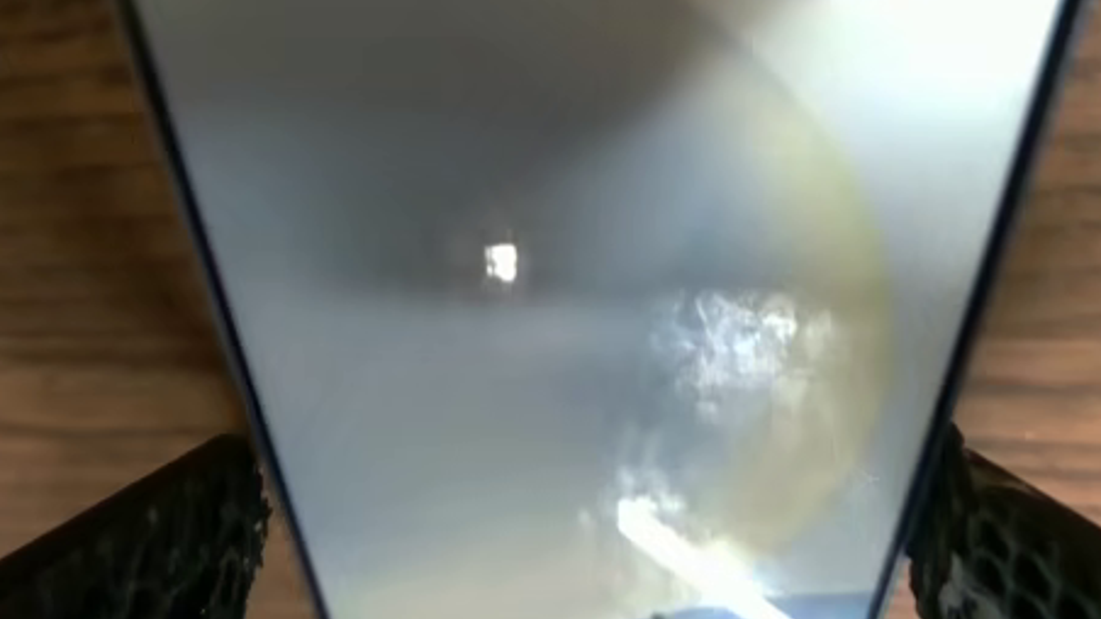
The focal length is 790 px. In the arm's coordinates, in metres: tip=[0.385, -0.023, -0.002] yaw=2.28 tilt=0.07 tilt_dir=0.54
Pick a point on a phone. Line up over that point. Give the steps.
Phone: at (605, 28)
Where the gripper would land: (590, 481)
Offset right in the picture ≈ 0.001 m
Offset up in the picture ≈ 0.056 m
Picture right, in the arm's axes = (cos(yaw), sin(yaw)) = (cos(2.28), sin(2.28)) = (-0.651, 0.759)
Picture up, in the arm's axes = (-sin(yaw), cos(yaw)) = (-0.759, -0.651)
Move = offset right × picture right + offset up × picture up = 0.001 × (-0.651, 0.759) + 0.056 × (-0.759, -0.651) = (-0.043, -0.036) m
New position = tip + move = (0.385, -0.023) + (-0.043, -0.036) = (0.342, -0.059) m
Distance to move = √((-0.043)² + (-0.036)²) = 0.056 m
Lined up before the move (within 0.02 m)? 0.056 ≥ 0.02, so no
